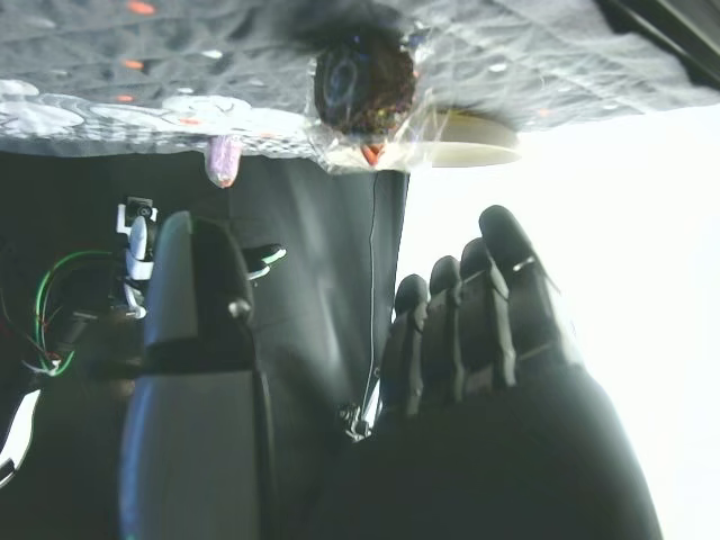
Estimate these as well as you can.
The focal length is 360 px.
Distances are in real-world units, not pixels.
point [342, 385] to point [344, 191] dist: 18.9 inches
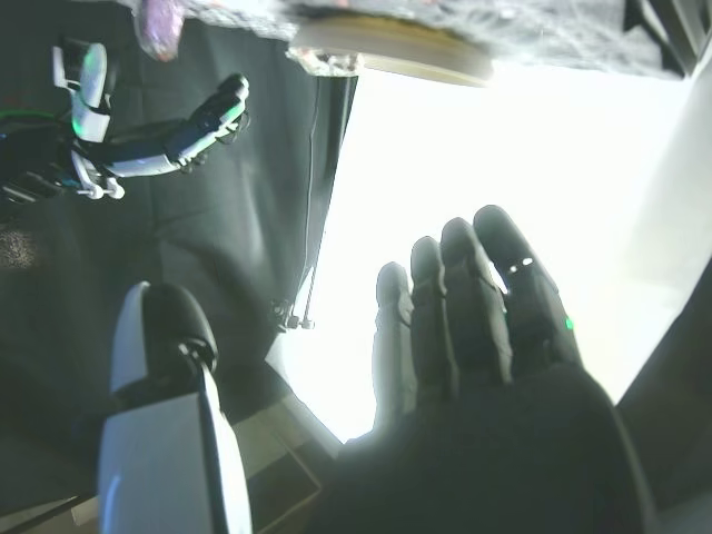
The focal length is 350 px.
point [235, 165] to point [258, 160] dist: 2.0 inches
